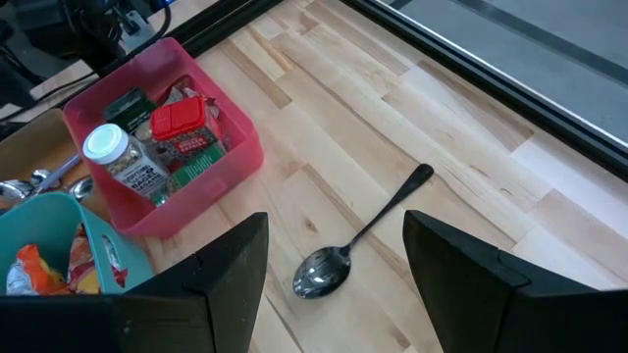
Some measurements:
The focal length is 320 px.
**Question:** How far does the metal spoon located at [324, 272] sit from the gripper fingertips? (in mm)
**Answer:** 231

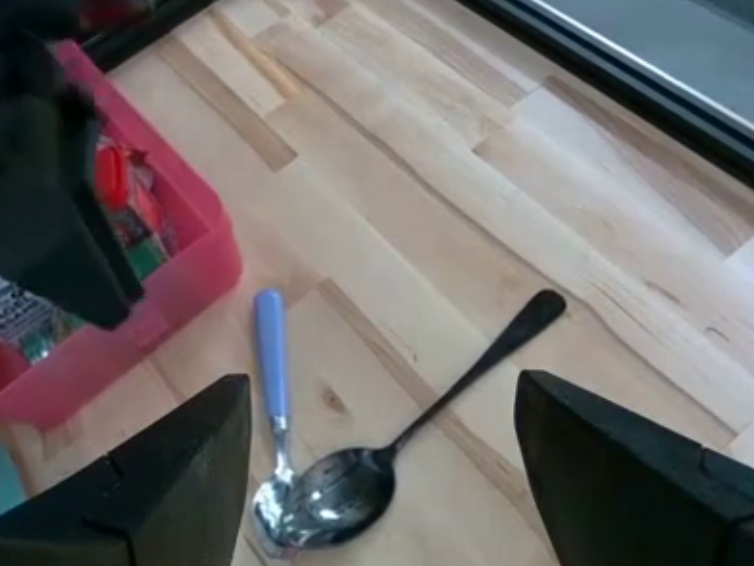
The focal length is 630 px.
**Question:** How far does the dark-handled spoon located at [464, 385] sit from the gripper fingertips? (in mm)
**Answer:** 258

